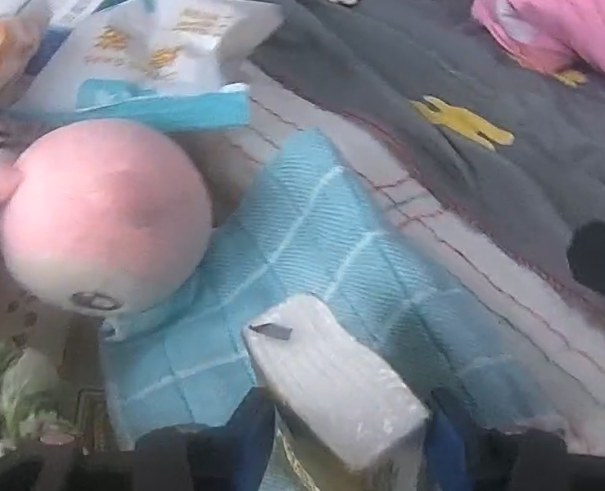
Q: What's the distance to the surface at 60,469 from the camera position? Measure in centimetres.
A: Its depth is about 8.4 centimetres.
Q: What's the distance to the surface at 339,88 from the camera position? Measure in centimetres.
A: Its depth is about 35.6 centimetres.
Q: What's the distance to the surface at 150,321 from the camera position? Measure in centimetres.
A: Its depth is about 24.1 centimetres.
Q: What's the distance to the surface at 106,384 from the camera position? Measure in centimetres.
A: Its depth is about 22.8 centimetres.
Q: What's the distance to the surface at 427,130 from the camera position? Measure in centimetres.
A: Its depth is about 35.2 centimetres.
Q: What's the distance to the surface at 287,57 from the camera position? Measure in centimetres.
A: Its depth is about 36.5 centimetres.
